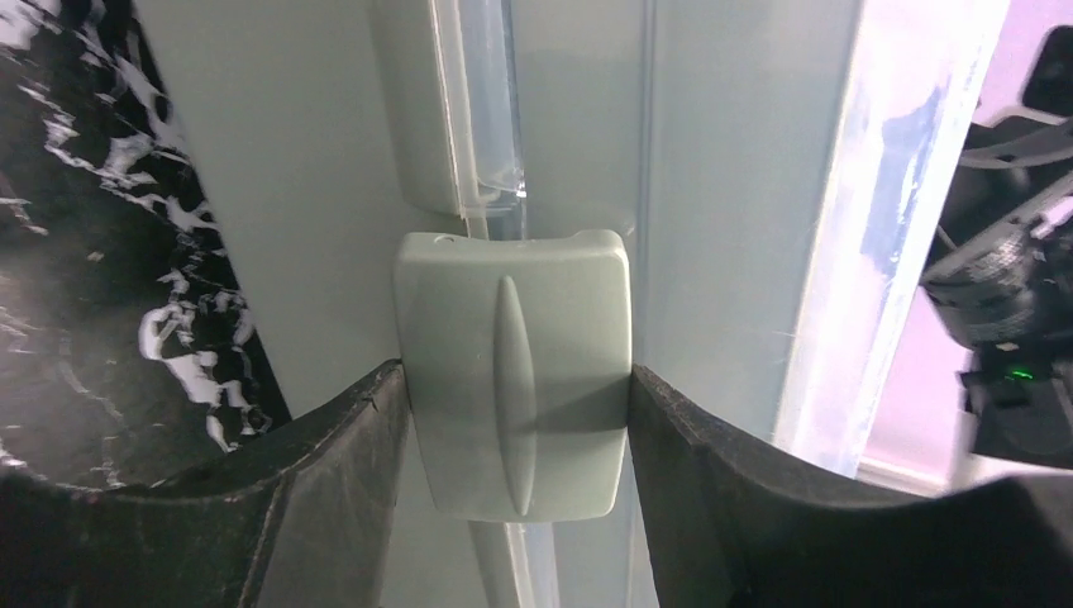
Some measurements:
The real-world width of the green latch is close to 5.5cm.
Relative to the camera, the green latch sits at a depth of 13.6cm.
